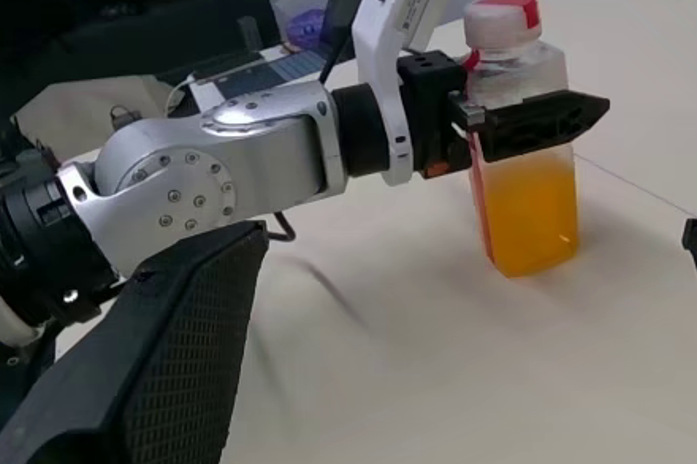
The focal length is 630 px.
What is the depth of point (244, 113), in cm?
28.5
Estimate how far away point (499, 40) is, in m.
0.300
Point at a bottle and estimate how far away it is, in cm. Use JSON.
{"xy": [525, 195], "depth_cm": 32.9}
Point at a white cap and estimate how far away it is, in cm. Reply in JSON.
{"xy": [504, 21], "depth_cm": 29.7}
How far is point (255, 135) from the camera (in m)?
0.276
